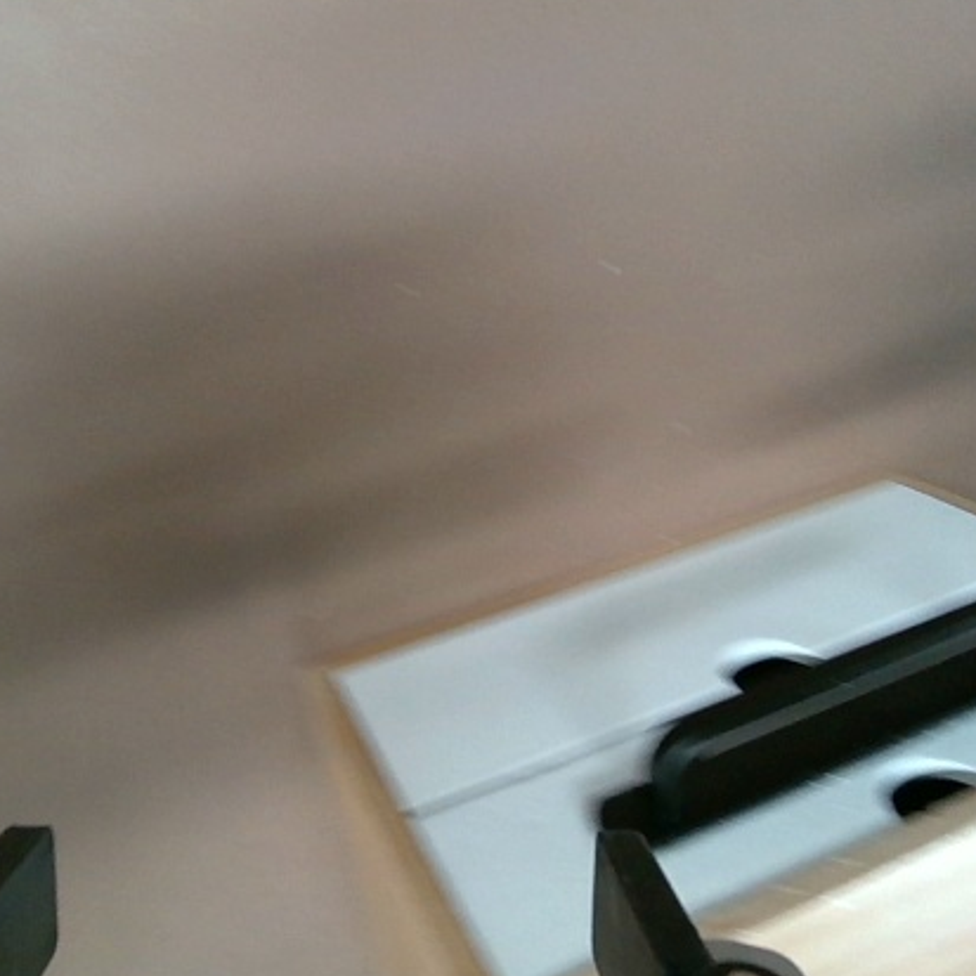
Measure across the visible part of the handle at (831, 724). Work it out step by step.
True size ≈ 3.7 cm
Endpoints: (806, 668), (850, 765)
Apparent size = √((850 − 806)² + (765 − 668)²) = 107 px
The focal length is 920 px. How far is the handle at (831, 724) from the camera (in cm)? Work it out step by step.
Distance from the camera = focal length × true size ÷ apparent size = 920 × 3.7 ÷ 107 = 31.8 cm
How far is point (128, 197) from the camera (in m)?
0.330
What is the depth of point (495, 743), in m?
0.361
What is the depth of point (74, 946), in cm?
44.5
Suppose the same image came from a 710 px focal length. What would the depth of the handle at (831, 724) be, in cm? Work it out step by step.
Distance from the camera = focal length × true size ÷ apparent size = 710 × 3.7 ÷ 107 = 24.6 cm
